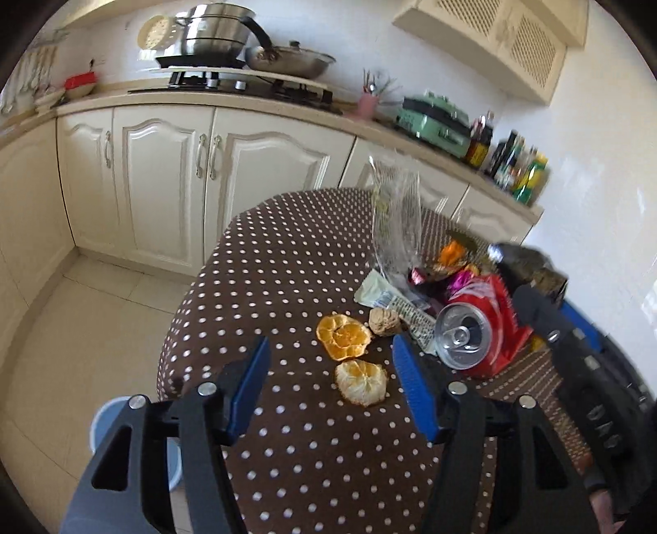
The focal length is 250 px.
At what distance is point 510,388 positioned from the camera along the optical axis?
6.29 inches

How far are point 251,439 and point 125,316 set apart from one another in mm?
1011

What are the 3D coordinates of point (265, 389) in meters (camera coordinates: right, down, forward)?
(-0.031, 0.059, 0.115)

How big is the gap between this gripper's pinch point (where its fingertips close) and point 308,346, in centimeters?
2.1

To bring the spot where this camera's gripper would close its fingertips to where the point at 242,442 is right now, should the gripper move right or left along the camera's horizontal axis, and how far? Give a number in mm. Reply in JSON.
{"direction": "left", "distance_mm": 38}

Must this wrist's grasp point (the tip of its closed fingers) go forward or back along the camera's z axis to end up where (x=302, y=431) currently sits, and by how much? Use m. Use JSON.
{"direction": "back", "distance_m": 0.029}

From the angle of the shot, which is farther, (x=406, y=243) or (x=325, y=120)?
(x=325, y=120)

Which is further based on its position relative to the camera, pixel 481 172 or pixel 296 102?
pixel 481 172

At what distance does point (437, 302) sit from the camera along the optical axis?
0.21m

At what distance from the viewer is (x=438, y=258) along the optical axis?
11.21 inches

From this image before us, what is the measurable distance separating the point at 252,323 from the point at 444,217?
0.41m

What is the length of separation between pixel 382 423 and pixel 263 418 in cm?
6.2

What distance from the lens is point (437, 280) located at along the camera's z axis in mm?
218

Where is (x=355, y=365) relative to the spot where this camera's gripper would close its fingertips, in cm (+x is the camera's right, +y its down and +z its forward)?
(1.6, 1.9, 0.6)

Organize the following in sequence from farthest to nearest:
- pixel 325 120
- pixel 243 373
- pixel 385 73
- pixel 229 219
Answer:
pixel 385 73
pixel 229 219
pixel 325 120
pixel 243 373

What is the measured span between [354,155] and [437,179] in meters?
0.27

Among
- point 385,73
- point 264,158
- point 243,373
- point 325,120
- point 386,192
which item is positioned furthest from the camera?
point 385,73

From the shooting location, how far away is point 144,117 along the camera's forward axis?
0.51 m

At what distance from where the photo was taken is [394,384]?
0.14 meters

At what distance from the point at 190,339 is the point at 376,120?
110.3cm

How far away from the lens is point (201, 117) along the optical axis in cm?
54.4

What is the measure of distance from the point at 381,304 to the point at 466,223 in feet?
2.55

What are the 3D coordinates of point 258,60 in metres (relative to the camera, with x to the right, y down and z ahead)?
(-0.220, -0.666, 0.574)

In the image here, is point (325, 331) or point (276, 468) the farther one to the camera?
point (325, 331)

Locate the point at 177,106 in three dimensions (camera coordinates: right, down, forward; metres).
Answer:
(-0.426, -0.464, 0.508)

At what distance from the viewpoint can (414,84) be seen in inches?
35.00

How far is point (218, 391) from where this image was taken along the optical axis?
0.07 metres
